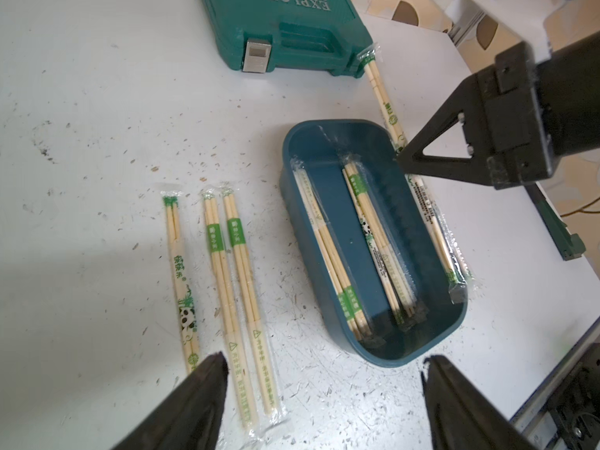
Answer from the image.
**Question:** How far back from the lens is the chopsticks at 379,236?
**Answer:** 32.5 cm

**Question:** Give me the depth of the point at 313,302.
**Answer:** 28.1 cm

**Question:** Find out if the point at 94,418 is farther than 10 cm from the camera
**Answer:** yes

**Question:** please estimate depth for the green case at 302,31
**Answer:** 38.4 cm

